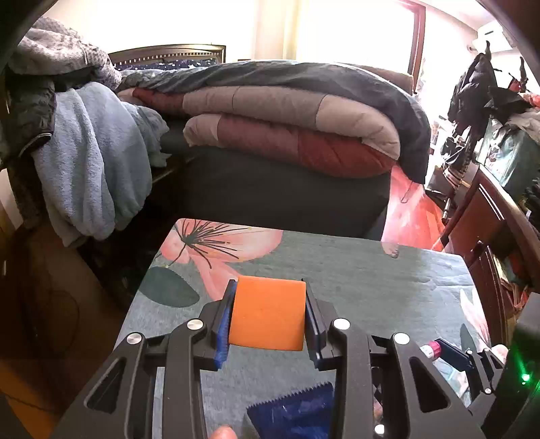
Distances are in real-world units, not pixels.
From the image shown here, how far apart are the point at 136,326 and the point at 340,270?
0.249m

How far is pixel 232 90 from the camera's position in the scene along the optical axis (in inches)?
16.42

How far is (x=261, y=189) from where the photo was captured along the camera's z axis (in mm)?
499

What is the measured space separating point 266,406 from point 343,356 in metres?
0.120

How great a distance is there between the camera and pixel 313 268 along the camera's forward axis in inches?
9.77

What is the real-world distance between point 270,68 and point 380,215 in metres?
0.425

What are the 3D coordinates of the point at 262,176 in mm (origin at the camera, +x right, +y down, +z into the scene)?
(-11, -133, 481)

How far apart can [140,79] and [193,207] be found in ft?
2.021

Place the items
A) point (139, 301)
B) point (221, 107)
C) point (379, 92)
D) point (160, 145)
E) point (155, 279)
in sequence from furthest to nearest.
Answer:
point (160, 145), point (221, 107), point (379, 92), point (155, 279), point (139, 301)

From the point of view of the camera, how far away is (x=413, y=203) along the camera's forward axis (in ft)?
4.544

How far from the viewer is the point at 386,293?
0.225 metres

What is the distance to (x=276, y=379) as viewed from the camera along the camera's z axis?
0.153 meters

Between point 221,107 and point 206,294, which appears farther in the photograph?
point 221,107

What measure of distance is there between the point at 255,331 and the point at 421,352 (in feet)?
0.239

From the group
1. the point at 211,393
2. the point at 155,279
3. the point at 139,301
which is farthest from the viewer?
the point at 155,279

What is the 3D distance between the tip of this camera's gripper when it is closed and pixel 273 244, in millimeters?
142

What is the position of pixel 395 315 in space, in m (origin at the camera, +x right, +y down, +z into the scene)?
(0.157, 0.102, 0.202)

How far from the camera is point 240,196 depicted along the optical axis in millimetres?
543

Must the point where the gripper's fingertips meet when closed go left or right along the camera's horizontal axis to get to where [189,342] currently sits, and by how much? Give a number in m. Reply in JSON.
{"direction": "left", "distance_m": 0.029}

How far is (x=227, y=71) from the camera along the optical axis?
40.9 cm

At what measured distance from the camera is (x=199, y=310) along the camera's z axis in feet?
0.650

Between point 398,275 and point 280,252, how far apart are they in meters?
0.172

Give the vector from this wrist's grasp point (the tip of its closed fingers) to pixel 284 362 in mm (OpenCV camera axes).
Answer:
(17, 88, 35)

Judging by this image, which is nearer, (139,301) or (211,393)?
(211,393)

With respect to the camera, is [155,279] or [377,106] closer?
[155,279]

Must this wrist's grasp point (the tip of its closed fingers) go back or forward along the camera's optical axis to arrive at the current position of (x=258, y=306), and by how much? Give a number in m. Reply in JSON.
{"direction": "back", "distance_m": 0.038}

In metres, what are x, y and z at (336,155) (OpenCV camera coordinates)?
(0.137, -0.150, 0.373)
